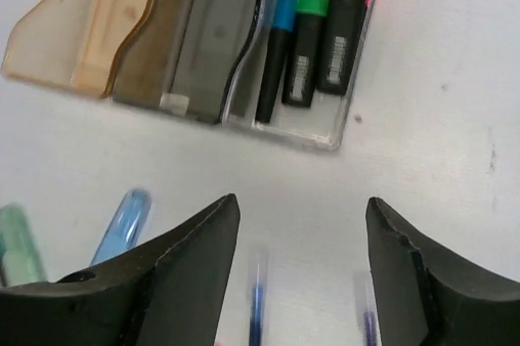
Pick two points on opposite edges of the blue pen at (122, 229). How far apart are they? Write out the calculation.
Actual size ≈ 2.4 cm
Endpoints: (110, 223), (137, 237)
Apparent size = sqrt((137 - 110)^2 + (237 - 223)^2) = 30 px
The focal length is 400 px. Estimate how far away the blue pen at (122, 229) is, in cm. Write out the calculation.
Distance from the camera = focal length * actual size / apparent size = 400 * 2.4 / 30 = 32.0 cm
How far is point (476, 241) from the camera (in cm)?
31.8
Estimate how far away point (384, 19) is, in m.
0.33
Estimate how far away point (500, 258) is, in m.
0.32
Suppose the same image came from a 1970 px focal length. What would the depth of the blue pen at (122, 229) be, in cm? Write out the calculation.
Distance from the camera = focal length * actual size / apparent size = 1970 * 2.4 / 30 = 157.6 cm
